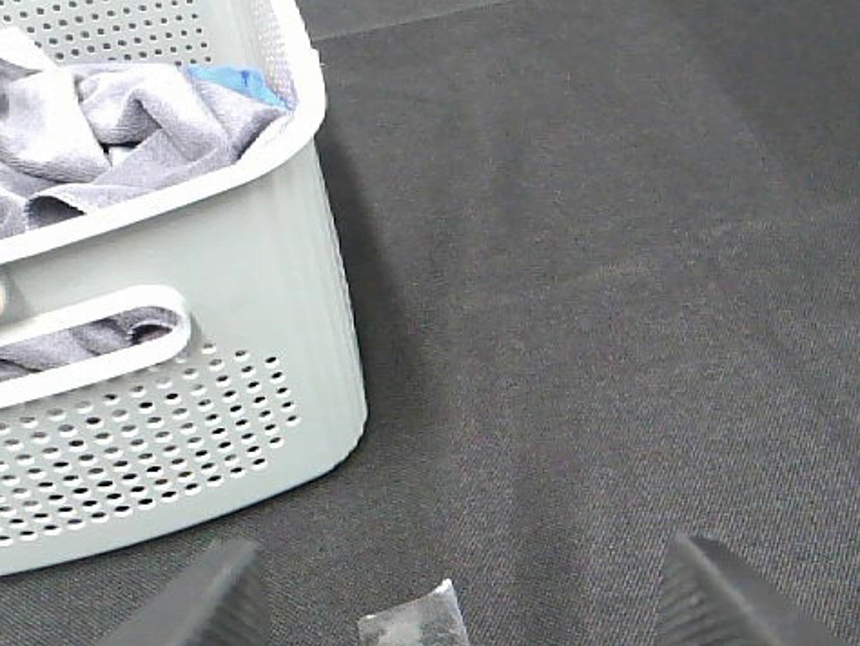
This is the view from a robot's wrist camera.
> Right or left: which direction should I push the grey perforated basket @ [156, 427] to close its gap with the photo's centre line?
right
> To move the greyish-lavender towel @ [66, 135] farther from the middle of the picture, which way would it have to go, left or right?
left
